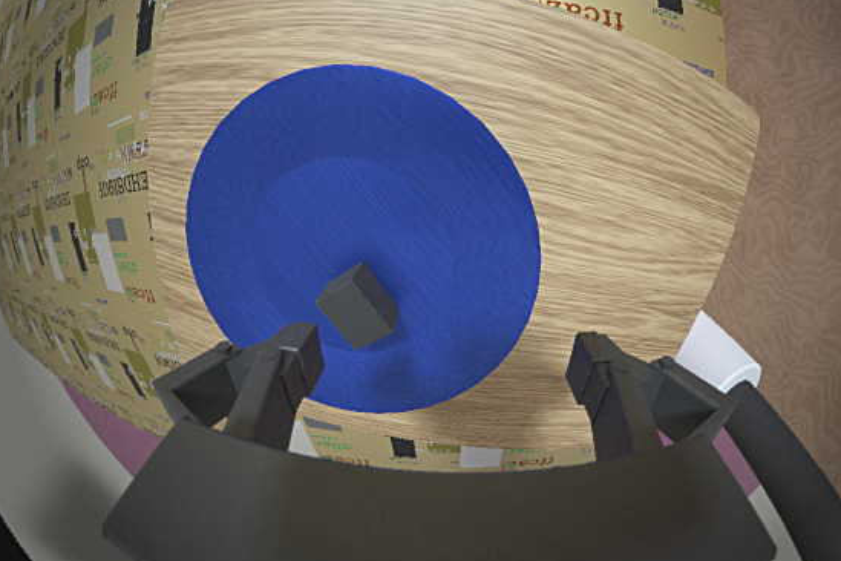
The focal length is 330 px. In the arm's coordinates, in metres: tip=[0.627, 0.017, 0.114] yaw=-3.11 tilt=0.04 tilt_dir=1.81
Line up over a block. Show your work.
Block: pixel (359, 307)
Going straight down, the gripper lands at: (448, 244)
Error right in the image ≈ -0.047 m
Error up in the image ≈ -0.028 m
Image right, in the arm's axes = (cos(yaw), sin(yaw)) = (cos(-3.11), sin(-3.11)) = (-1.000, -0.032)
Image up, in the arm's axes = (-sin(yaw), cos(yaw)) = (0.032, -1.000)
Move = error right × image right + error up × image up = -0.047 × (-1.000, -0.032) + (-0.028) × (0.032, -1.000) = (0.046, 0.030) m
Goal = tip + move = (0.627, 0.017) + (0.046, 0.030) = (0.673, 0.047) m
Length of the move = √(0.046² + 0.030²) = 0.055 m
Already lined up (within 0.02 m)? 0.055 ≥ 0.02, so no
